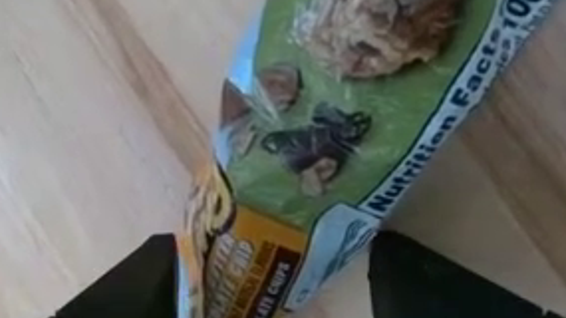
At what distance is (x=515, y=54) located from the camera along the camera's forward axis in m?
0.092

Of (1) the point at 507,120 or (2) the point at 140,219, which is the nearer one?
(1) the point at 507,120

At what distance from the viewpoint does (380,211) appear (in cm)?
9.4

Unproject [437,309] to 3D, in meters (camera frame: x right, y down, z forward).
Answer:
(0.019, 0.019, 0.083)

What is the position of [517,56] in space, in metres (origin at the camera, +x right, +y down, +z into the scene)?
(0.032, -0.014, 0.092)

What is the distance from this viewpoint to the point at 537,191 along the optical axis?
97mm

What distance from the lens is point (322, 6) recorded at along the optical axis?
3.26 inches

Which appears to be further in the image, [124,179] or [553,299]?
[124,179]

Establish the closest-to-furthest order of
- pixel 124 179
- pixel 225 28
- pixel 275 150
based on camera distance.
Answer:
1. pixel 275 150
2. pixel 225 28
3. pixel 124 179

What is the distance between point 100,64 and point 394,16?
68mm

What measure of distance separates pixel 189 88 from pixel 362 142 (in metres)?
0.042

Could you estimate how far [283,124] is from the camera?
3.50 inches

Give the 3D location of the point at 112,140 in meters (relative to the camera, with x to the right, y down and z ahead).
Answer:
(-0.035, -0.004, 0.130)

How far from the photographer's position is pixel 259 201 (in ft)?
0.300

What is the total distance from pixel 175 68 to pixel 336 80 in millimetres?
43

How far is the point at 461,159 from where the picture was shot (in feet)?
0.327

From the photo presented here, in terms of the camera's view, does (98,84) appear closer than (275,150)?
No

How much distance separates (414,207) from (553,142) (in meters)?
0.023

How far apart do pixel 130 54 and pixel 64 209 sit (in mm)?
44

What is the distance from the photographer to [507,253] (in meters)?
0.101

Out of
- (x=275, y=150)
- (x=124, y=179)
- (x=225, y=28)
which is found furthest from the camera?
(x=124, y=179)

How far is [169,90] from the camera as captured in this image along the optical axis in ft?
0.392
